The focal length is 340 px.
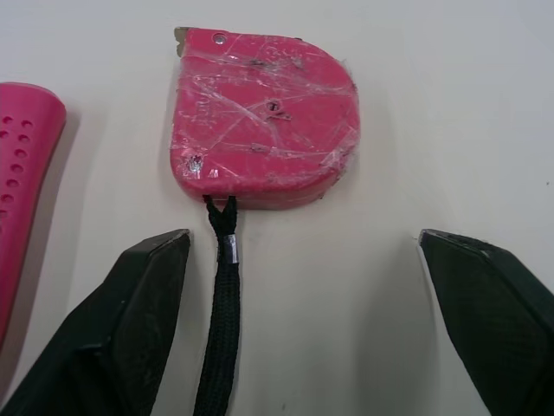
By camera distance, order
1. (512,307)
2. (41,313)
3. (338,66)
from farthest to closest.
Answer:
1. (338,66)
2. (41,313)
3. (512,307)

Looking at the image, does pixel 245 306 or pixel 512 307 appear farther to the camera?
pixel 245 306

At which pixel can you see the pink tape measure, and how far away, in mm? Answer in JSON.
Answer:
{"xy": [264, 117], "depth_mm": 104}

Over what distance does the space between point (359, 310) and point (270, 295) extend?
0.085 ft

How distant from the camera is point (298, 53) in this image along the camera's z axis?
114 millimetres

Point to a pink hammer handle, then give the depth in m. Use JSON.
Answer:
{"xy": [27, 173], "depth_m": 0.095}

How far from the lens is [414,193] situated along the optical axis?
0.11m

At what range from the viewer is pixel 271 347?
0.09m

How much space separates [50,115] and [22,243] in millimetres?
40

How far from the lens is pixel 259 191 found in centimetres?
9.6

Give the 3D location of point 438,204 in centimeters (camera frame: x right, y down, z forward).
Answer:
(5.3, -0.1, 11.2)

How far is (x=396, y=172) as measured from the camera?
116mm

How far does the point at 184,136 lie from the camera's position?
10.0 cm

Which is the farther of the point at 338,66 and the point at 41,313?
the point at 338,66

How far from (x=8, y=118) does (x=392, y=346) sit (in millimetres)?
130

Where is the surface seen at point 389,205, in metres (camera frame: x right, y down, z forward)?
(0.036, -0.001, 0.111)

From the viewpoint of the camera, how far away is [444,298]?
0.287 ft

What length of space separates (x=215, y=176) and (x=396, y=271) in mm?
60

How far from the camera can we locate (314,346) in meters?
0.09
